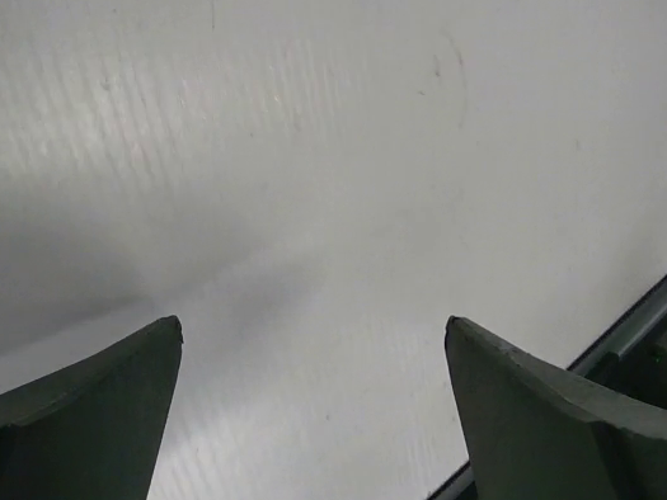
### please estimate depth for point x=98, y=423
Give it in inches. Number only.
3.7

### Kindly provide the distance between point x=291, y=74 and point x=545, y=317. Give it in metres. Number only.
0.242

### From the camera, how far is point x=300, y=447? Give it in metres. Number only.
0.208

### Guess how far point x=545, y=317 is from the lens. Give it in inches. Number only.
12.9

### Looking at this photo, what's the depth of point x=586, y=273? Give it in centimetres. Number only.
35.1

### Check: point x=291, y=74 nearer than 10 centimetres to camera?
No

